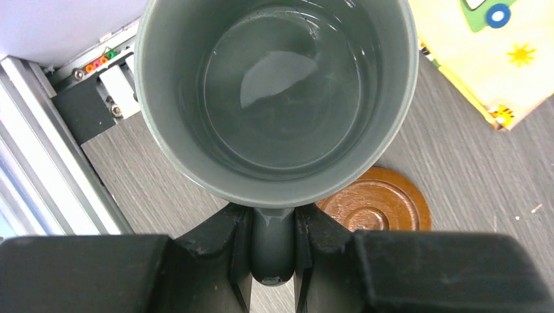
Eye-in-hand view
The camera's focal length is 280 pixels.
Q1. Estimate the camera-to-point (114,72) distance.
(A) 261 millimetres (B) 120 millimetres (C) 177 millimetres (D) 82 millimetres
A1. A

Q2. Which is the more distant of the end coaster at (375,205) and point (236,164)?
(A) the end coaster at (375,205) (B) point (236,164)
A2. A

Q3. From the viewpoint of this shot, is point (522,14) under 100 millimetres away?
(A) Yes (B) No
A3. B

